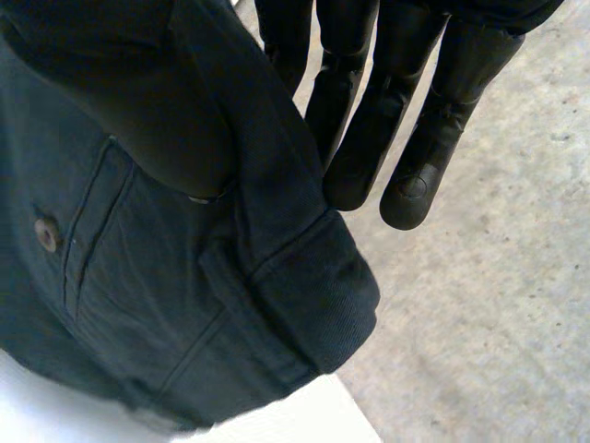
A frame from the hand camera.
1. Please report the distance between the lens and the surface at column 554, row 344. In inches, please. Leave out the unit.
21.7
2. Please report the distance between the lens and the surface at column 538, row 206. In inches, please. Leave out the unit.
22.7
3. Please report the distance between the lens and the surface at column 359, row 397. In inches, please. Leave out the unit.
27.2
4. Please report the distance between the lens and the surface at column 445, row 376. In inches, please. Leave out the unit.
24.5
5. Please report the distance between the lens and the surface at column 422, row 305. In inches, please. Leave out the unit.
25.5
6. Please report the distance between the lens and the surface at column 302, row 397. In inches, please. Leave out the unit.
23.2
